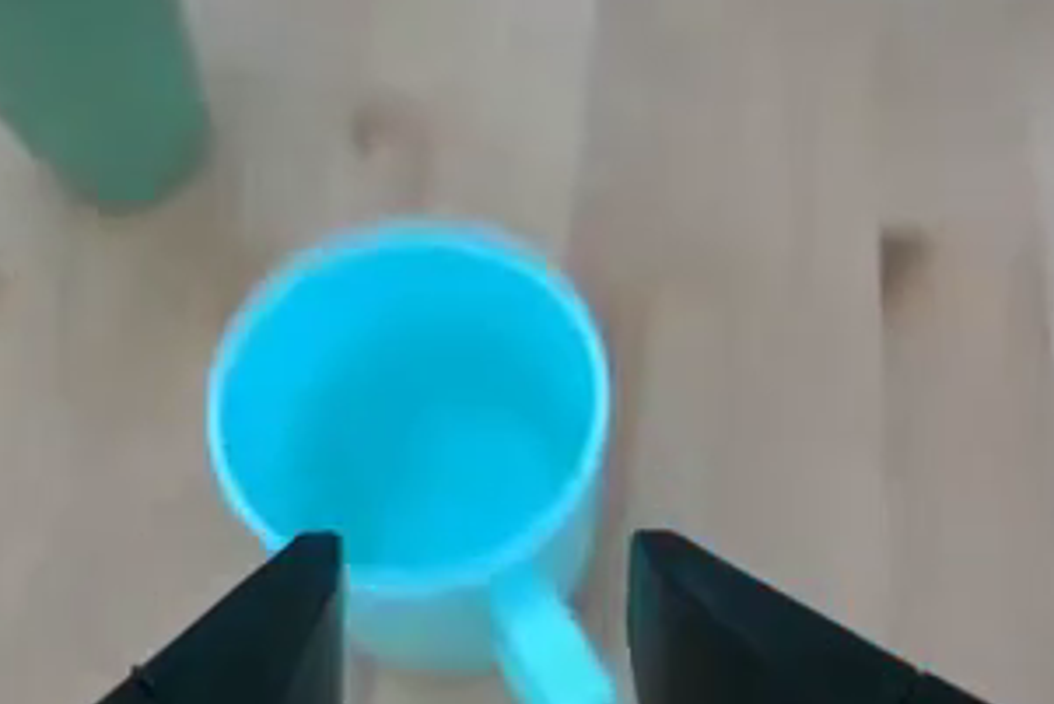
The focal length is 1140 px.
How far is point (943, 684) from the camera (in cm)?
7.3
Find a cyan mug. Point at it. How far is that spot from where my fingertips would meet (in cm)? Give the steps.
Where the fingertips would meet: pixel (491, 591), depth ≈ 11.0 cm
Cyan mug: pixel (404, 383), depth ≈ 29.1 cm
Forward = object depth - fingertip depth = 29.1 - 11.0 = 18.1 cm
Right of the fingertips ≈ -0.6 cm
Down from the fingertips ≈ -2.2 cm
Total distance = √(forward² + right² + down²) = √(18.1² + (-0.6)² + (-2.2)²) = 18.2 cm
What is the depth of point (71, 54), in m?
0.310
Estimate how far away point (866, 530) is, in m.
0.307
